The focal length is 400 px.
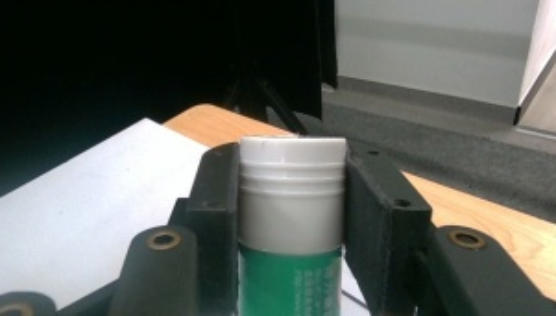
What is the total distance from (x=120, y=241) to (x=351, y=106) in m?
1.571

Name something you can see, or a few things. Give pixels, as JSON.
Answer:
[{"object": "glue stick", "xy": [289, 237]}]

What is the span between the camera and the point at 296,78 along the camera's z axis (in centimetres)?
146.7

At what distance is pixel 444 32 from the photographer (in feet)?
4.983

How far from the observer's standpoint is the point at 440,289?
2.59 inches

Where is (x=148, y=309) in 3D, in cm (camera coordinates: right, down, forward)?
(-1.7, 2.0, 5.3)

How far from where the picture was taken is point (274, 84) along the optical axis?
150.1 cm

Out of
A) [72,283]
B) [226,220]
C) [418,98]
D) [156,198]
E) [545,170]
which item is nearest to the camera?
[226,220]

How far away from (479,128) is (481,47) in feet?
0.999

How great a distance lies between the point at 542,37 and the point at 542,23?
0.107 meters

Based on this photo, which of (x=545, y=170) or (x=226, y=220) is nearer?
(x=226, y=220)

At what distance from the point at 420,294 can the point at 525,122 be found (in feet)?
5.682

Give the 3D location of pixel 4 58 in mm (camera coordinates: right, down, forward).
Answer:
(-583, -213, 815)

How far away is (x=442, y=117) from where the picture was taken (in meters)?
1.662

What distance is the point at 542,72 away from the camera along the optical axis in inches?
67.64

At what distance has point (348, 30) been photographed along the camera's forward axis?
178.0 cm

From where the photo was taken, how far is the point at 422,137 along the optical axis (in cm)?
156.8

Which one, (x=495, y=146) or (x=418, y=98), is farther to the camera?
(x=418, y=98)
